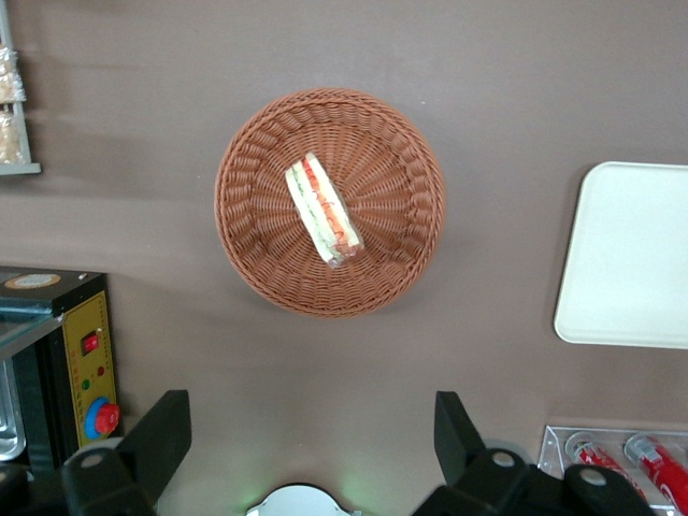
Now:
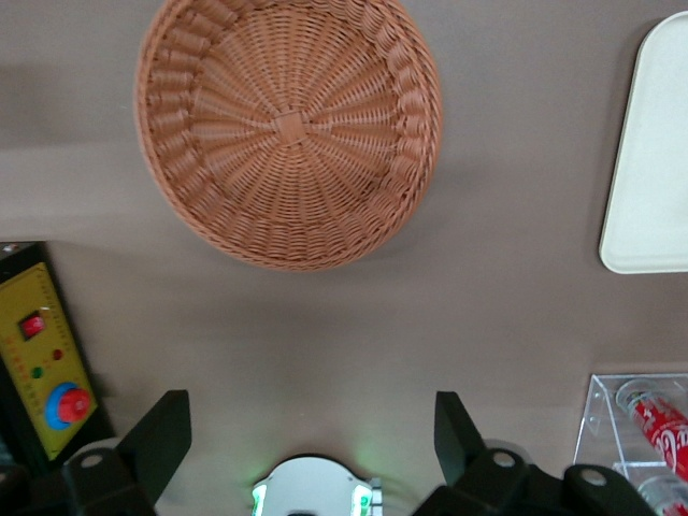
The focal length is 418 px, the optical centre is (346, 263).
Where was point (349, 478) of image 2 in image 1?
[336, 508]
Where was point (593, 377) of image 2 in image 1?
[548, 428]
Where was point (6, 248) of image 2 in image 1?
[80, 277]
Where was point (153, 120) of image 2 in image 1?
[227, 191]
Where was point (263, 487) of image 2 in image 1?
[256, 512]
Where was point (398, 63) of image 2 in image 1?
[415, 172]
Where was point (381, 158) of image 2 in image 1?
[394, 237]
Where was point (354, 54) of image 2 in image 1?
[383, 161]
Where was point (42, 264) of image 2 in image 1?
[103, 292]
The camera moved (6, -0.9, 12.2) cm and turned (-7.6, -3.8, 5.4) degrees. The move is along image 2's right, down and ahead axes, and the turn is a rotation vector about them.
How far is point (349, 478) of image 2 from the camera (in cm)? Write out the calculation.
Same point in image 1: (336, 508)
Lens distortion: small
With the camera's turn undone = (336, 508) rotated by (7.6, 3.8, -5.4) degrees = (383, 438)
Disparity in y = 438 - 478 = -40 px
Pixels from centre = 438 - 263 = 175 px
Depth = (focal length * move down - pixels from centre * move ahead) / disparity = (418 * (-0.9) - 175 * 12.2) / (-40) = (-376.2 - 2135) / (-40) = -2511.2 / (-40) = 62.8 cm
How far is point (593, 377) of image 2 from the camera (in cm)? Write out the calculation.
Same point in image 1: (548, 428)
Lens distortion: small
With the camera's turn undone = (548, 428) rotated by (7.6, 3.8, -5.4) degrees = (587, 351)
Disparity in y = 351 - 377 = -26 px
Pixels from centre = 351 - 263 = 88 px
Depth = (focal length * move down - pixels from centre * move ahead) / disparity = (418 * (-0.9) - 88 * 12.2) / (-26) = (-376.2 - 1073.6) / (-26) = -1449.8 / (-26) = 55.8 cm
